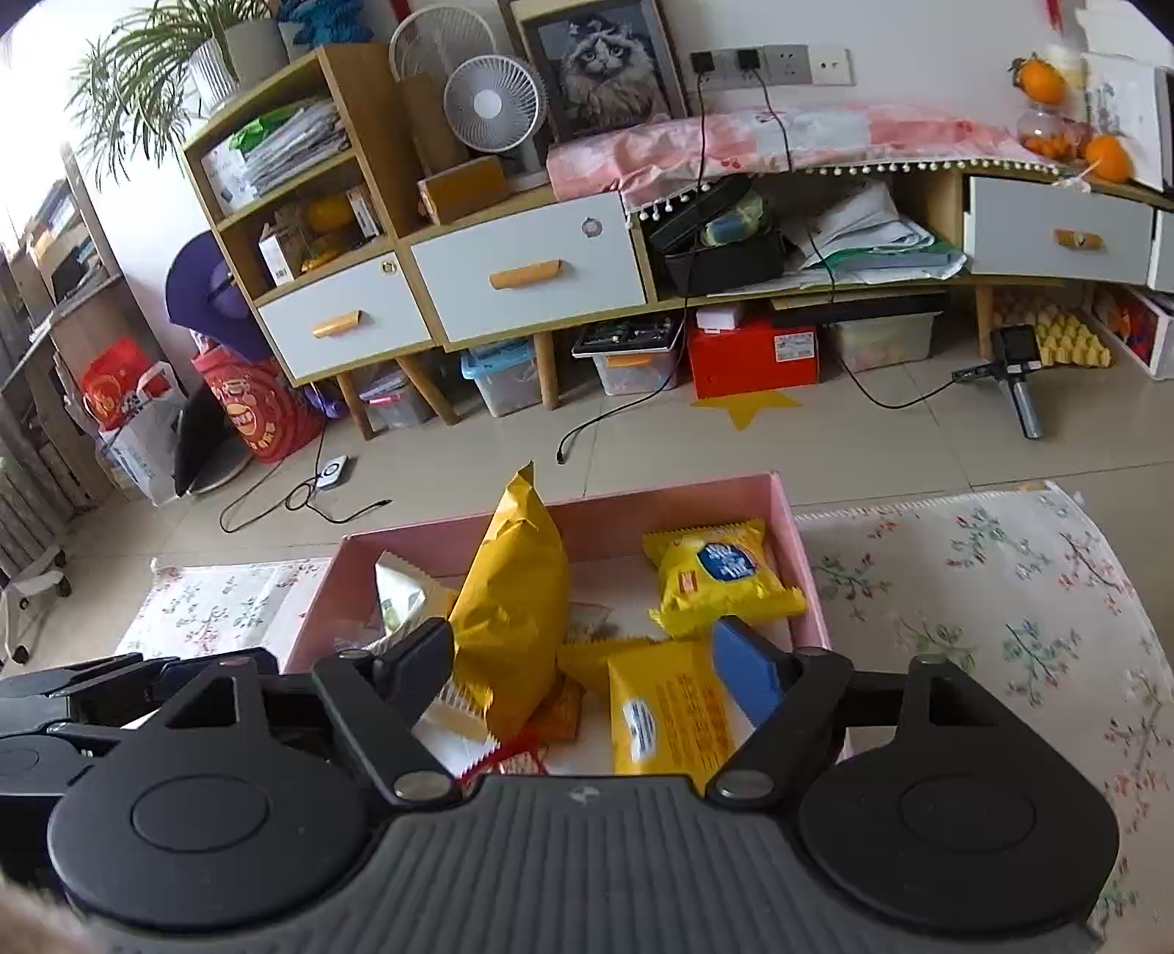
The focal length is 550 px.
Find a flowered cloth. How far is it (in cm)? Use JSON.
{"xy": [1009, 584], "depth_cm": 21.4}
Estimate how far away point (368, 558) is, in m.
0.31
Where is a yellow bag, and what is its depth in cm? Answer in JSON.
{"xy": [507, 617], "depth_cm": 21.0}
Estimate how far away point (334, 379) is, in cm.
112.9
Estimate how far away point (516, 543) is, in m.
0.23
